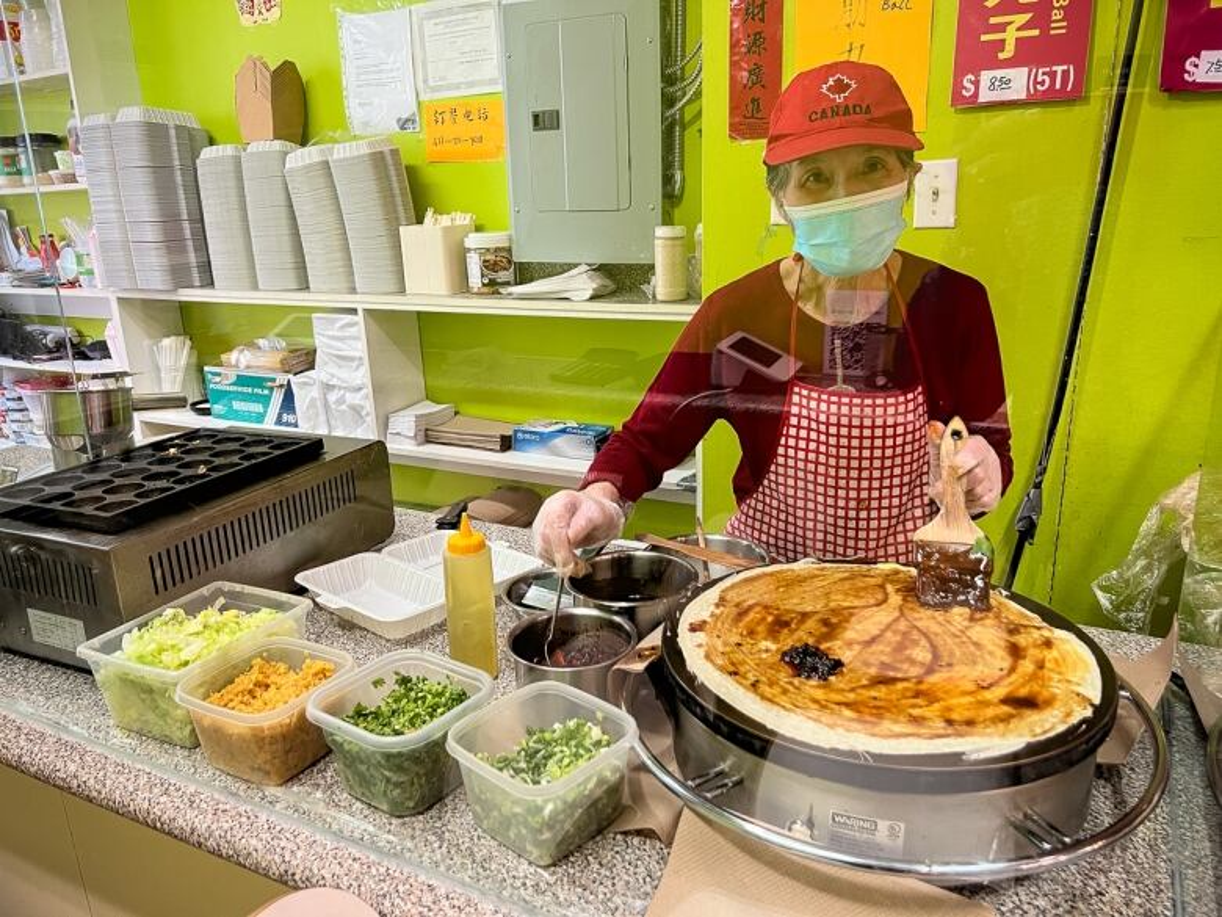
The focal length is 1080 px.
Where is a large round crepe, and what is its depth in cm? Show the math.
Location: (885, 663)
Edges: (679, 629), (1099, 698)
Size in pixels = sqrt((1099 - 679)**2 + (698 - 629)**2) = 426 px
Physical size ~ 37.5 cm
Depth = focal length * physical size / size in pixels = 1080 * 37.5 / 426 = 95.1 cm
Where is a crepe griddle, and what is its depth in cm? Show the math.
Location: (900, 765)
Edges: (674, 699), (1100, 743)
Size in pixels = sqrt((1100 - 674)**2 + (743 - 699)**2) = 428 px
Physical size ~ 32.6 cm
Depth = focal length * physical size / size in pixels = 1080 * 32.6 / 428 = 82.3 cm
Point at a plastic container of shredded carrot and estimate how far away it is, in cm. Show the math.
Location: (262, 707)
Edges: (207, 757), (328, 646)
Size in pixels = sqrt((328 - 207)**2 + (757 - 646)**2) = 164 px
Physical size ~ 16.0 cm
Depth = focal length * physical size / size in pixels = 1080 * 16.0 / 164 = 105.4 cm
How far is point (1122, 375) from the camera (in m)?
1.118
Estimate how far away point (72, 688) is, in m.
1.226
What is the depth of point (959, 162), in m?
1.109
